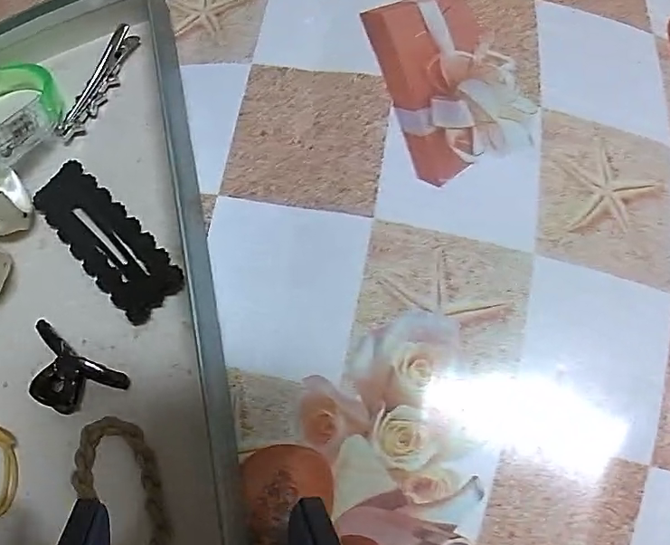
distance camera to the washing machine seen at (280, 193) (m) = no washing machine in this image
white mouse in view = no
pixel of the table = (526, 209)
